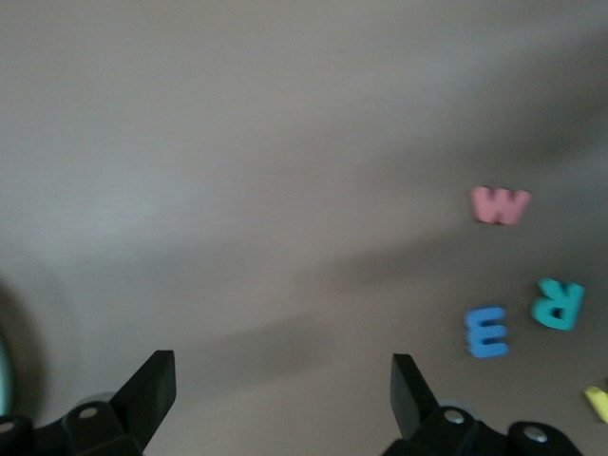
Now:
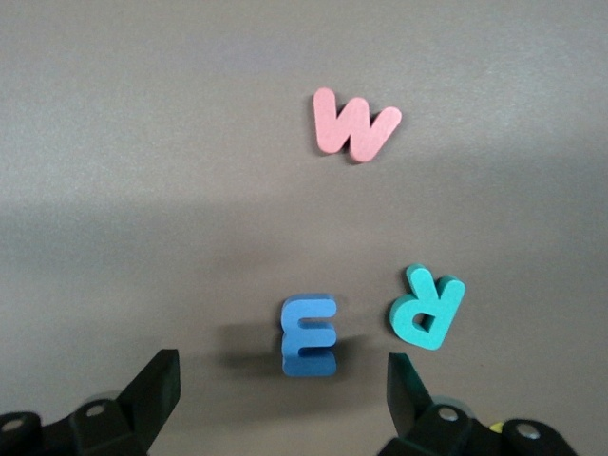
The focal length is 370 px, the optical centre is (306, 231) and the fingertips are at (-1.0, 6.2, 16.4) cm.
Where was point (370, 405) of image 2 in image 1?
[530, 370]
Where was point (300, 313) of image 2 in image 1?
[478, 318]
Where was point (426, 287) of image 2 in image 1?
[555, 290]
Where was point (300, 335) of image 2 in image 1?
[481, 331]
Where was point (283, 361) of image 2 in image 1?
[472, 348]
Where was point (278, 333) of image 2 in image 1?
[464, 332]
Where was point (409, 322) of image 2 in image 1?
[547, 314]
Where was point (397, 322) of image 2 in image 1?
[539, 315]
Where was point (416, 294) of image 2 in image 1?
[548, 295]
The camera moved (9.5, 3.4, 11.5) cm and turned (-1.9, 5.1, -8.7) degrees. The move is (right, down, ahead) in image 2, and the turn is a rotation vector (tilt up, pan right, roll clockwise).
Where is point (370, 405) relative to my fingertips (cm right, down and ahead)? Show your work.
In image 1: (530, 370)
Lens distortion: small
With the camera's turn undone = (530, 370) rotated by (1.9, -5.1, 8.7) degrees = (464, 378)
Shift in x = 464 − 370 = 94 px
Pixels from centre = 464 − 306 = 158 px
Depth = (focal length × move right − pixels from centre × move ahead) / shift = (370 × 9.5 − 158 × 11.5) / 94 = (3515 − 1817) / 94 = 1698 / 94 = 18.1 cm
Right of the camera = (x − centre x) × depth / focal length = (370 − 306) × 18.1 / 370 = 3.1 cm
Down from the camera = (y − centre y) × depth / focal length = (405 − 231) × 18.1 / 370 = 8.5 cm
Offset = (right, down, depth) − fingertips = (3.1, 8.5, 18.1) − (-1.0, 6.2, 16.4) = (4.1, 2.3, 1.7) cm
Would the fingertips close on that exact spot? no
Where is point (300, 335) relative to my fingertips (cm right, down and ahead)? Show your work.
In image 1: (481, 331)
Lens distortion: small
With the camera's turn undone = (481, 331) rotated by (1.9, -5.1, 8.7) degrees = (426, 336)
Shift in x = 426 − 300 = 126 px
Pixels from centre = 426 − 306 = 120 px
Depth = (focal length × move right − pixels from centre × move ahead) / shift = (370 × 9.5 − 120 × 11.5) / 126 = (3515 − 1380) / 126 = 2135 / 126 = 16.9 cm
Right of the camera = (x − centre x) × depth / focal length = (300 − 306) × 16.9 / 370 = -0.3 cm
Down from the camera = (y − centre y) × depth / focal length = (335 − 231) × 16.9 / 370 = 4.8 cm
Offset = (right, down, depth) − fingertips = (-0.3, 4.8, 16.9) − (-1.0, 6.2, 16.4) = (0.7, -1.4, 0.5) cm
Would the fingertips close on that exact spot? maybe
